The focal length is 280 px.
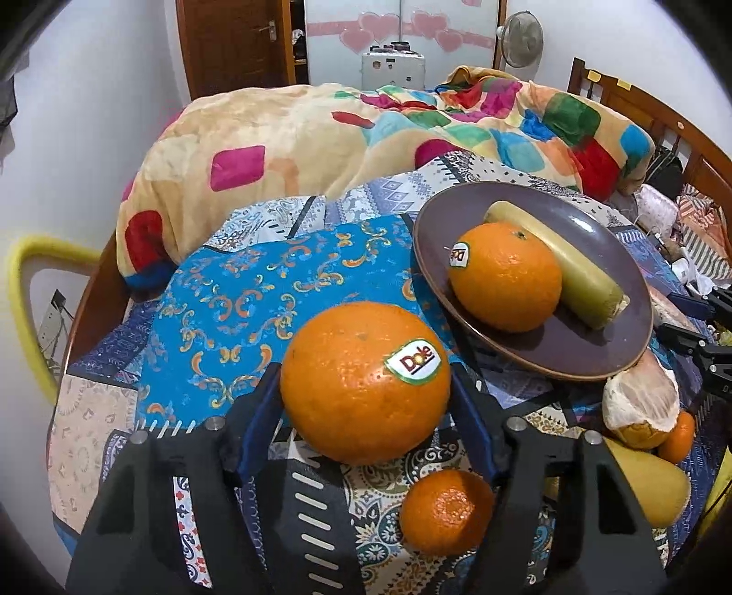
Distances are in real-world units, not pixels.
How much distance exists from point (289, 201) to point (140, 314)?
0.325m

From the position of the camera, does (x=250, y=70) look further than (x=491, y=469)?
Yes

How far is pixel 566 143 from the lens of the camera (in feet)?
1.545

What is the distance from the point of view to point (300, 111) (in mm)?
486

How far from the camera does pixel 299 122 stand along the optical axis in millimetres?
420

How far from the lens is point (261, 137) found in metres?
0.396

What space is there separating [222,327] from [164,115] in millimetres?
2328

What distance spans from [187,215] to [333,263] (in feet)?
1.142

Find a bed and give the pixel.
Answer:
[617,114]

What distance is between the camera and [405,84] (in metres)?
1.247

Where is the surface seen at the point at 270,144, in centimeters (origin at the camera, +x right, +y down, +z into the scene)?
(-15.4, -23.8, 38.3)

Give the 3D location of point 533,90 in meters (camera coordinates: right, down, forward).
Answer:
(0.459, -0.563, 0.516)

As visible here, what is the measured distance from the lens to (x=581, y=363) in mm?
115

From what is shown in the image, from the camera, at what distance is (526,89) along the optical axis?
533mm

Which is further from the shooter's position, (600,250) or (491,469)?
(600,250)

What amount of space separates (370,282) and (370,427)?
0.108 m

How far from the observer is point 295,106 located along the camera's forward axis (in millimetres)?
541

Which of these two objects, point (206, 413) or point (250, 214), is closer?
point (206, 413)

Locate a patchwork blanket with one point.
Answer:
(366, 133)
